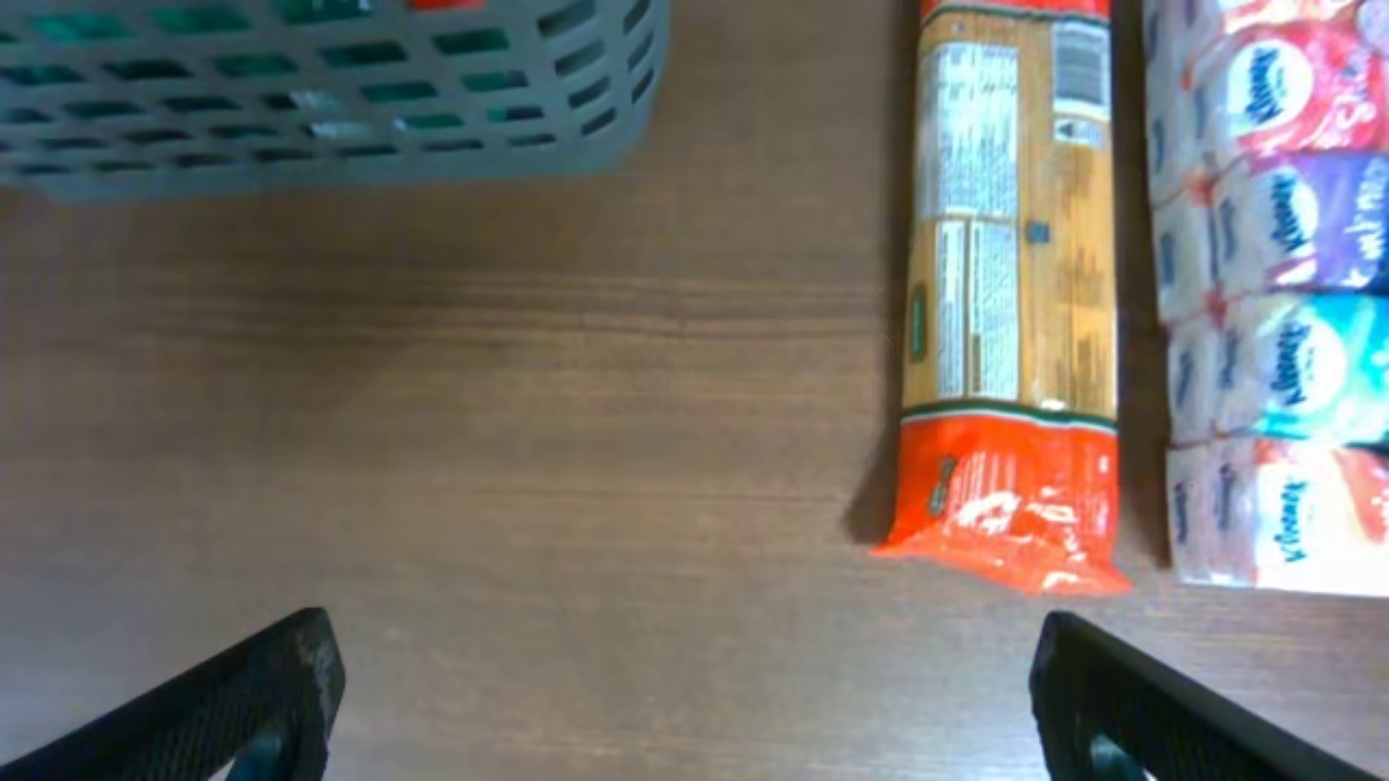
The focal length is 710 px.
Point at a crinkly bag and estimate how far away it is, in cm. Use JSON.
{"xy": [1305, 343], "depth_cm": 24.1}
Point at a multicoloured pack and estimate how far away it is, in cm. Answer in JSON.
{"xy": [1275, 500], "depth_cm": 23.9}
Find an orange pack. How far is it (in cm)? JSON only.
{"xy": [1010, 378], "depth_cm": 27.2}
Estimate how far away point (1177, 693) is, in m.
0.07
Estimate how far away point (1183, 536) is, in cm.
27.9
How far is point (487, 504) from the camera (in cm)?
31.6
